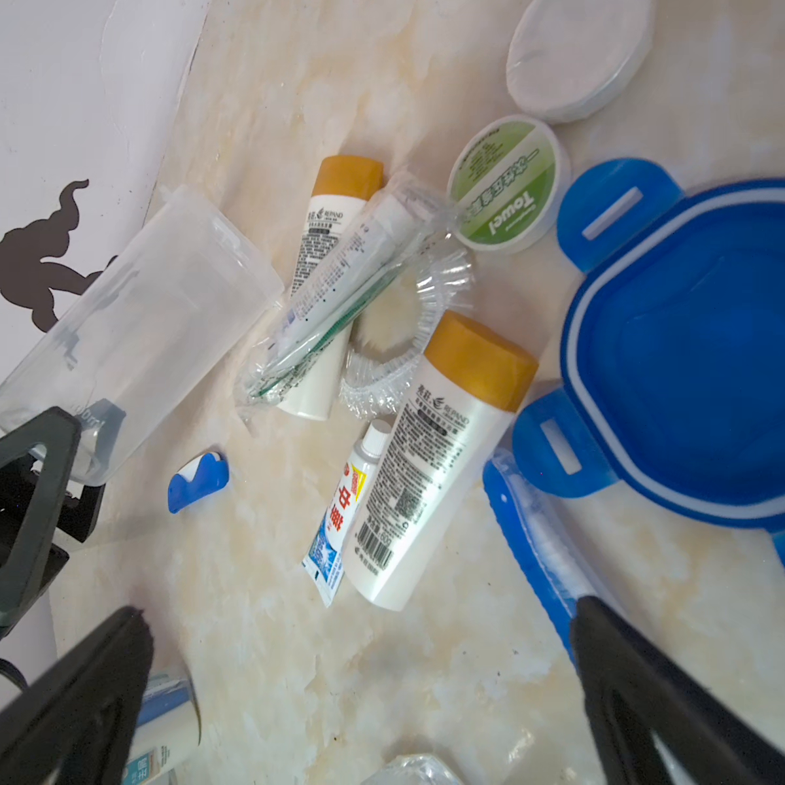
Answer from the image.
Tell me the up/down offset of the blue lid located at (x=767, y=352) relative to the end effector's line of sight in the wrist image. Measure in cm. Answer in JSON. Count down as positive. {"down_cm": -3.9}
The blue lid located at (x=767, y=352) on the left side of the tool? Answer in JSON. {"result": false}
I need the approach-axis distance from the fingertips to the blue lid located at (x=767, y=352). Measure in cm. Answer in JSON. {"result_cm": 4.9}
